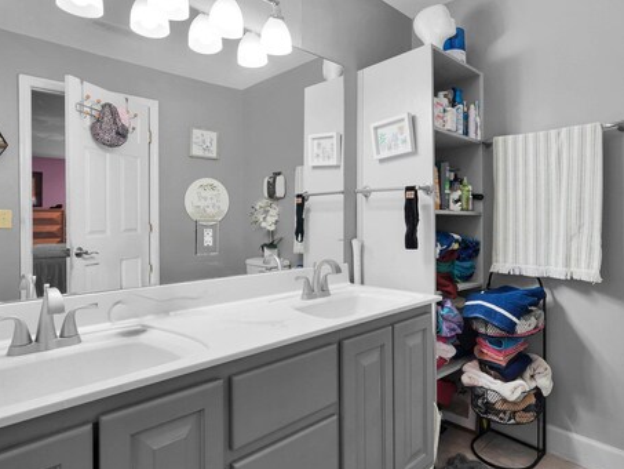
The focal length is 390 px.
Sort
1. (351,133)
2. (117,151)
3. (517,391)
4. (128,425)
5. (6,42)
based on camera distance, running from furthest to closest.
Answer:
(351,133), (517,391), (117,151), (6,42), (128,425)

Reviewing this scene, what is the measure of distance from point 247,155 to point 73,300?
0.86 meters

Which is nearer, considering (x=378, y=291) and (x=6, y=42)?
(x=6, y=42)

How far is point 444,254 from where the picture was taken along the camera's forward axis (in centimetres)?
213

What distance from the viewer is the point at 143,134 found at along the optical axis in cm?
154

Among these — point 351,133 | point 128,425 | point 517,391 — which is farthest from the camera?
point 351,133

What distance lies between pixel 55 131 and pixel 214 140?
549 mm

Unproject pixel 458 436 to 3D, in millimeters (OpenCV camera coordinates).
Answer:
(838, 1144, 2234)

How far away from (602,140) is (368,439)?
173 centimetres

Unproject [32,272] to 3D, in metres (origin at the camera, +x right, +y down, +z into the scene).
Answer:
(-0.87, 0.11, 1.33)

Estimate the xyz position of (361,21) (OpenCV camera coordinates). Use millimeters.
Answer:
(298, -1258, 2258)

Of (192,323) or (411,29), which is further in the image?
(411,29)

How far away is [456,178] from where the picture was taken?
7.52 feet

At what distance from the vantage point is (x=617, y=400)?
5.97 feet

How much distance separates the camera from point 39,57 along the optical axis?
4.30ft

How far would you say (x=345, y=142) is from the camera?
218cm

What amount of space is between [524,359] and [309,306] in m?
1.16

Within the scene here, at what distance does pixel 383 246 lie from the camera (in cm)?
213

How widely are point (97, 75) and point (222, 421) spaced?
1216 mm

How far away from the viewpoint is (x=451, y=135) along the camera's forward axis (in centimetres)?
202

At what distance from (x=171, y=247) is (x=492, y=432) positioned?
201 centimetres

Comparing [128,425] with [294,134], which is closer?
[128,425]

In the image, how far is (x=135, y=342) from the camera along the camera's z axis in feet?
4.11
